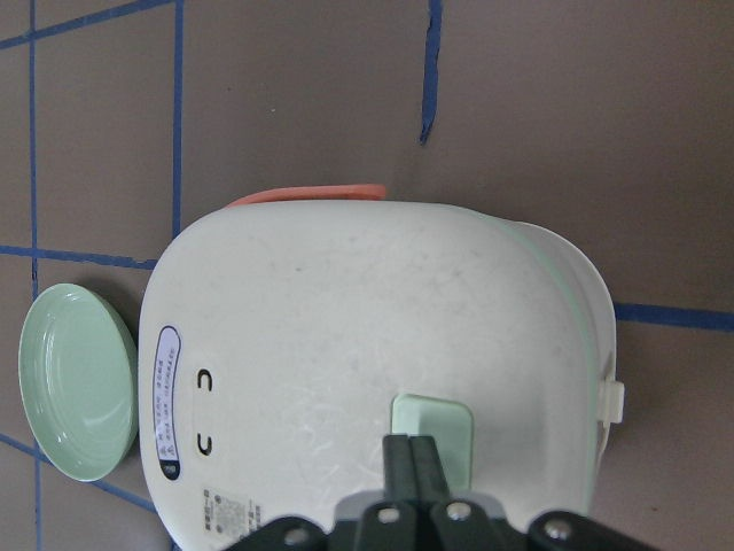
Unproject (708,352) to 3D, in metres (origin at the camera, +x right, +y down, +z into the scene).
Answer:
(0.179, 0.041, 0.281)

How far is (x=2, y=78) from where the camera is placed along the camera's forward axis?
621 millimetres

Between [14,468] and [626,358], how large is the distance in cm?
71.7

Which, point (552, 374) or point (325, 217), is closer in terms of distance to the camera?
point (552, 374)

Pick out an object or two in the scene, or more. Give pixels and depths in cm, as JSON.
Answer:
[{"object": "button", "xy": [442, 429], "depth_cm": 15.7}]

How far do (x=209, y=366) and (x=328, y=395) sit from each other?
5.4 cm

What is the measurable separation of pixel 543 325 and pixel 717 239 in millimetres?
184

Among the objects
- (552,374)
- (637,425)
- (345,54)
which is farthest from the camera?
(345,54)

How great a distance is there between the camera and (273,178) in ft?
1.391

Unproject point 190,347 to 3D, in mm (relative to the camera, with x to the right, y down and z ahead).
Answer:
(-69, 28, 206)

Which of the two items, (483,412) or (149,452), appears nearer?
(483,412)

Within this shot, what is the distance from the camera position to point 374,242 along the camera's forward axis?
0.555 feet

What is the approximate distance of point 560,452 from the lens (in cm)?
15.1

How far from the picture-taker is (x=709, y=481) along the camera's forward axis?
0.930 feet

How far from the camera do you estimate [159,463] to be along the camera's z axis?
0.220 metres

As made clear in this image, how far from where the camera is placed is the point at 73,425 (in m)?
0.577

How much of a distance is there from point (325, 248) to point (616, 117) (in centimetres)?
21.0

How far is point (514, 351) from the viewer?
150 mm
